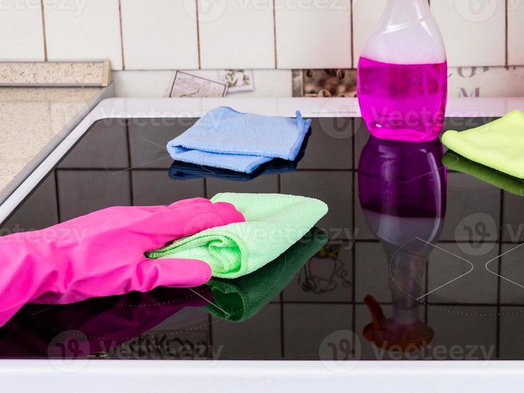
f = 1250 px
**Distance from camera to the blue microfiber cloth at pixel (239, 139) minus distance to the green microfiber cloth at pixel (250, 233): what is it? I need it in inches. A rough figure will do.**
The distance from the camera to the blue microfiber cloth at pixel (239, 139) minus the distance to the green microfiber cloth at pixel (250, 233) comes out to 11 inches.

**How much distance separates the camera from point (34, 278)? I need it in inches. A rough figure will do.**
The distance from the camera to point (34, 278) is 40 inches.

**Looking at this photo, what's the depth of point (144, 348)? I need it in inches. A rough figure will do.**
The image puts point (144, 348) at a depth of 38 inches.

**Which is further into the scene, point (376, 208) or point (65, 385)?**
Of point (376, 208) and point (65, 385), the more distant from the viewpoint is point (376, 208).

